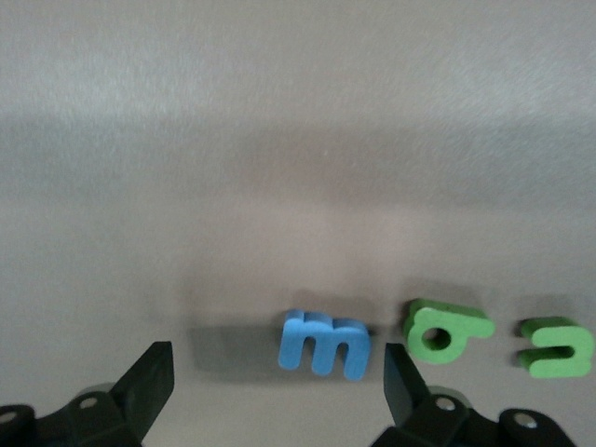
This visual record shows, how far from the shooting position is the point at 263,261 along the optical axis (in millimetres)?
147

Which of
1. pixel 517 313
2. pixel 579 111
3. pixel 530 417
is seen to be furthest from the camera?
pixel 517 313

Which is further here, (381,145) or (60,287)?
(60,287)

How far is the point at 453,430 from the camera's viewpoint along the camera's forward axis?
0.093 metres

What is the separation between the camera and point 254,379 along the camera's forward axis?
0.162m

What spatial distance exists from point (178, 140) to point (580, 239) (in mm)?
160

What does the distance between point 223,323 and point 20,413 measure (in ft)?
0.237

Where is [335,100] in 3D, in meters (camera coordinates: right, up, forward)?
(0.013, 0.046, 0.130)

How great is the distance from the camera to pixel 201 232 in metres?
0.145

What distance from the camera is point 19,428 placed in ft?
0.309

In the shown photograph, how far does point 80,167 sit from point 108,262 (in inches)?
1.57

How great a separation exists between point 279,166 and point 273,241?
30mm

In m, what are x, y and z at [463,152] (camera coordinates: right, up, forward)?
(0.060, 0.028, 0.133)

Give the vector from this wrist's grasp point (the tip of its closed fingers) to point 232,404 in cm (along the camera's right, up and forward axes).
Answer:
(-2.1, -2.0, 0.2)

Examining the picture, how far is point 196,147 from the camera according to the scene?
0.137 metres

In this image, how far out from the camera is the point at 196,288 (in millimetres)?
152

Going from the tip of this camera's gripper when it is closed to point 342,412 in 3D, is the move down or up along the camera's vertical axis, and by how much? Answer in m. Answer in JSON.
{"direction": "down", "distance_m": 0.022}

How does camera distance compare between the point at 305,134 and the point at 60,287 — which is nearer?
the point at 305,134

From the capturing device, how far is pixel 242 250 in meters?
0.147

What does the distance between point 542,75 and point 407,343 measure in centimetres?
11.0

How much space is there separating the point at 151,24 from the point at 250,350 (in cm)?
13.3

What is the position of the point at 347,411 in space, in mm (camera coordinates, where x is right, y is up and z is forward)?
(21, -84, 164)

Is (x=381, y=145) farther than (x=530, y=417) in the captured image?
Yes

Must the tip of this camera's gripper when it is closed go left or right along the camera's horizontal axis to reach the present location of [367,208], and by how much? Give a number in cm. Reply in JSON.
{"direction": "right", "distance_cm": 3.6}

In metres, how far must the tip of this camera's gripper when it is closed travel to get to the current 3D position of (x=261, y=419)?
0.029

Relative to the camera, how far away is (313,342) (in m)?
0.156

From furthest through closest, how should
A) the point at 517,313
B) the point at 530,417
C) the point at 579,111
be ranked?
the point at 517,313
the point at 579,111
the point at 530,417
